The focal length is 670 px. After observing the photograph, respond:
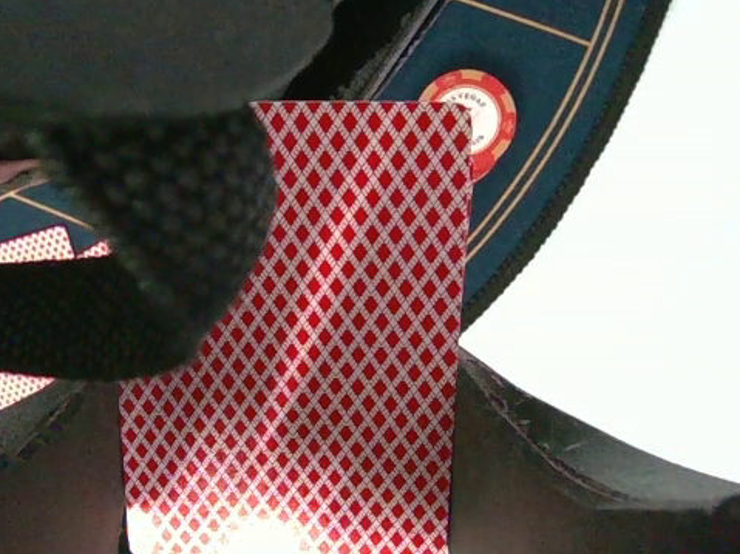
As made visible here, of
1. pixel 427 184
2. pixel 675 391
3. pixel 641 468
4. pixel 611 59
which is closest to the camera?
pixel 641 468

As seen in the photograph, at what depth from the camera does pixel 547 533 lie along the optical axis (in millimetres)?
79

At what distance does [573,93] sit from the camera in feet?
0.92

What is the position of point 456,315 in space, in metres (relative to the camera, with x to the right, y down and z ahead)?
(0.014, 0.007, 0.117)

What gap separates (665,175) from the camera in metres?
0.29

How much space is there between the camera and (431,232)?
0.11 meters

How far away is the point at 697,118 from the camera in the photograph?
28.6cm

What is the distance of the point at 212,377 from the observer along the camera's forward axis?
12.0 centimetres

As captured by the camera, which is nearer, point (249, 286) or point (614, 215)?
point (249, 286)

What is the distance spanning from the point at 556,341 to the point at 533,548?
22.1 cm

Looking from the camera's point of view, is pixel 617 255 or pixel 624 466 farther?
pixel 617 255

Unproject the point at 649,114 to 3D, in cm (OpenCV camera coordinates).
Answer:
(11.2, -6.6, 28.5)

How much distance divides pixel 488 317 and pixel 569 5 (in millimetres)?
131

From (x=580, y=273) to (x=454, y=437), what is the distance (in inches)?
7.49

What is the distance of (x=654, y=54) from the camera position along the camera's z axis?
0.924ft

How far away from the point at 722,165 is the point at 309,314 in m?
0.23

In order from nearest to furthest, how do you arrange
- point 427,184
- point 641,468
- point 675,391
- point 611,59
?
point 641,468, point 427,184, point 611,59, point 675,391

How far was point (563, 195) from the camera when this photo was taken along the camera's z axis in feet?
0.94

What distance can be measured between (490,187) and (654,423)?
12.5cm

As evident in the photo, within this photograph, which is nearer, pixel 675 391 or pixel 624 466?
pixel 624 466

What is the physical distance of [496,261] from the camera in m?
0.29

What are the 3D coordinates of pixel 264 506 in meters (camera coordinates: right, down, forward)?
(-0.020, 0.044, 0.126)

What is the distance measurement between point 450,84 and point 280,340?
0.18 meters
